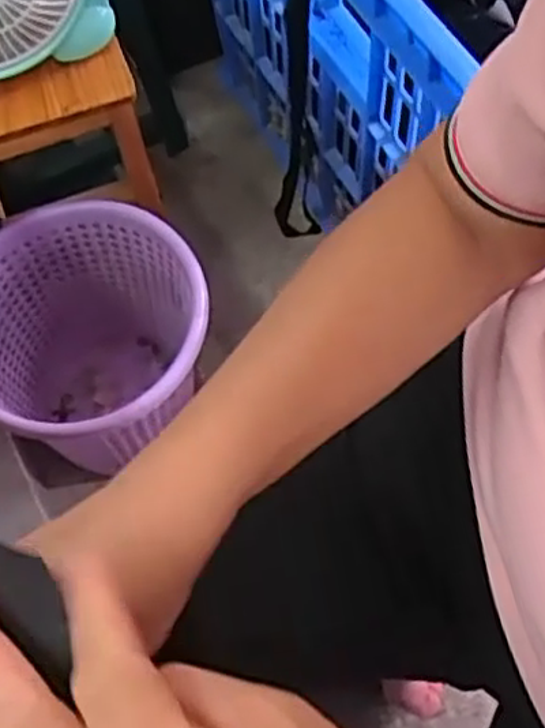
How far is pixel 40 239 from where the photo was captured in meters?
0.999

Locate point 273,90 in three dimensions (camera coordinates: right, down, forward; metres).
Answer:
(0.001, -0.351, 1.108)

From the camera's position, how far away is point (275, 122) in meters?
1.146

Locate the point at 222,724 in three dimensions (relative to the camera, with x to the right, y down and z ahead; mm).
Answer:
(-12, 88, 227)

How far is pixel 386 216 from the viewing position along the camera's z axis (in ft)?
1.278

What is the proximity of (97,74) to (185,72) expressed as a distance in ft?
1.830

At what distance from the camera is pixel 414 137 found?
0.808 meters

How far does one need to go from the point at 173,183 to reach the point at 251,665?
831mm

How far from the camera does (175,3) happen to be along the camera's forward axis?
48.53 inches

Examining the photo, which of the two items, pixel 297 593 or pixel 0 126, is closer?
pixel 297 593

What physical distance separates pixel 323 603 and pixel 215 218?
0.809 meters

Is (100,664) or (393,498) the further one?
(393,498)

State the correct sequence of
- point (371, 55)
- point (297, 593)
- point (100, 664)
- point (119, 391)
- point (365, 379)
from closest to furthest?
point (100, 664) < point (365, 379) < point (297, 593) < point (371, 55) < point (119, 391)

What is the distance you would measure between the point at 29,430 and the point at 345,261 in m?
0.579

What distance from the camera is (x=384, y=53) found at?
76.3cm

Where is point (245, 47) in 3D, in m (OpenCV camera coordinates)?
(-0.034, -0.411, 1.112)

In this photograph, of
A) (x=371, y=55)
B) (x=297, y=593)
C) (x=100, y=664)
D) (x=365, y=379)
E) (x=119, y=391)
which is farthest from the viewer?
(x=119, y=391)

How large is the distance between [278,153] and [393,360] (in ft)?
2.850

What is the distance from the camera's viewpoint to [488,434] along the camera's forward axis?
42.3 centimetres

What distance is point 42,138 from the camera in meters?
0.868

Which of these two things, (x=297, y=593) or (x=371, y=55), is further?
(x=371, y=55)

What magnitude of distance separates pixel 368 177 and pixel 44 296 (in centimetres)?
41.8

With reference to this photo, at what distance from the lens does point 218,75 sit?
1399 millimetres
